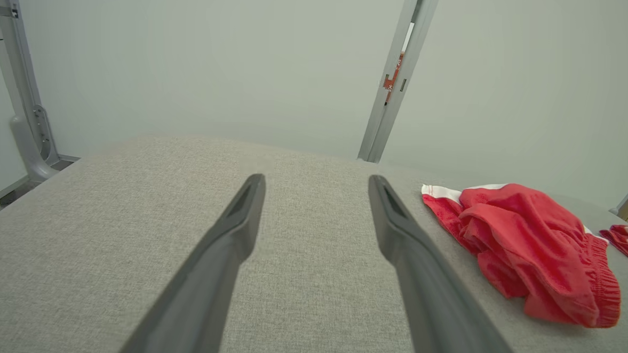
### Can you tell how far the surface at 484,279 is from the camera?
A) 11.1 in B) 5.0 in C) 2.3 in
A

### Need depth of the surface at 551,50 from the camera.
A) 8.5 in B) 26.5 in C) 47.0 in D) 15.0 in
B

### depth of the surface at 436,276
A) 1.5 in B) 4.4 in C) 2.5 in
C

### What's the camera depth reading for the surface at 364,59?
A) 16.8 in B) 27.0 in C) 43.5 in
B

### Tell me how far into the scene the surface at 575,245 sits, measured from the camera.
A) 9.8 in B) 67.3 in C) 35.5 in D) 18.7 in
A

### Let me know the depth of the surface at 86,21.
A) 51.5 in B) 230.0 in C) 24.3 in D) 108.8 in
C

